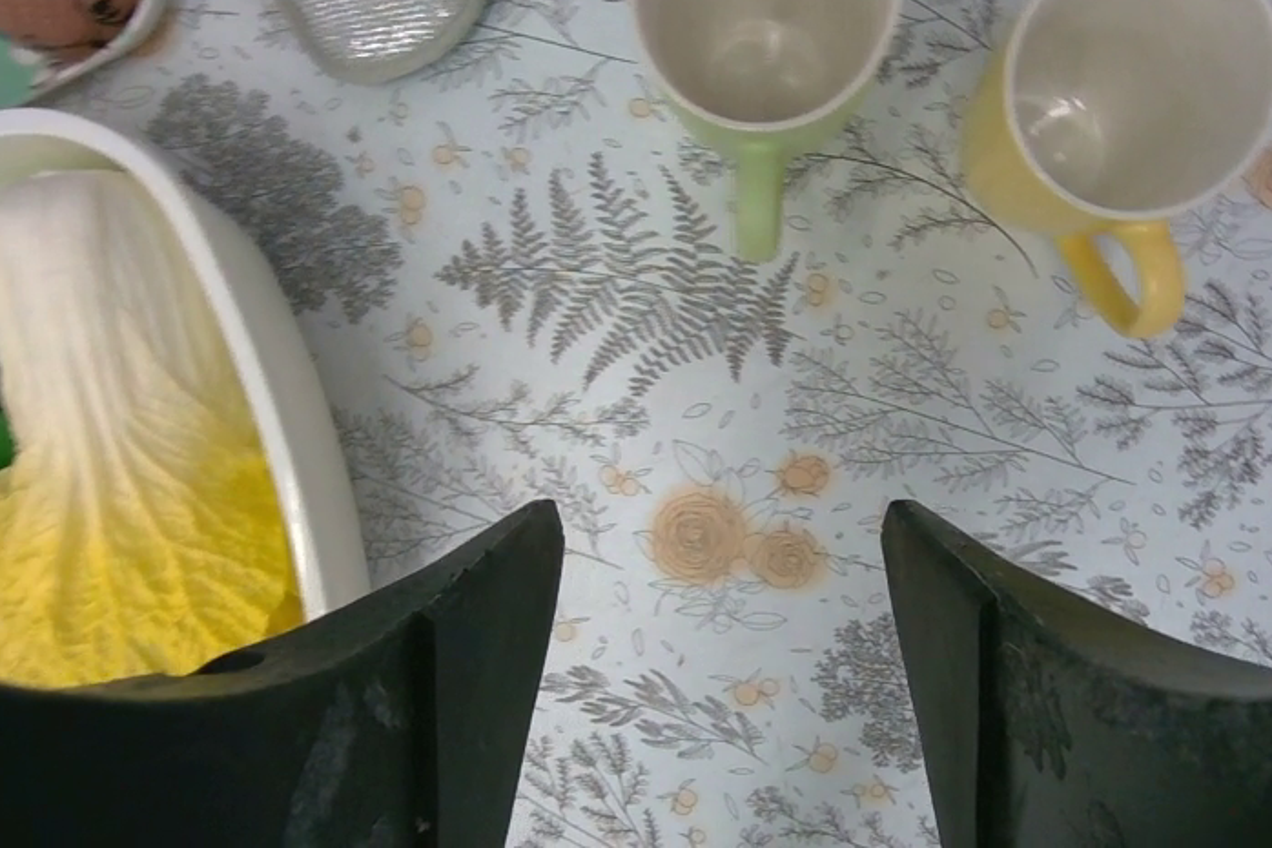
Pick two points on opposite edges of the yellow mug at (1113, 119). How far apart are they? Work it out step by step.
Real span ~ 7.9 cm
Opposite edges: (992, 62), (1232, 176)
Apparent span = sqrt((1232 - 992)**2 + (176 - 62)**2) = 266 px
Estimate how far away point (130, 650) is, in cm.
27.4
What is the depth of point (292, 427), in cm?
29.1
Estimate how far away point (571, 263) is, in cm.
34.5
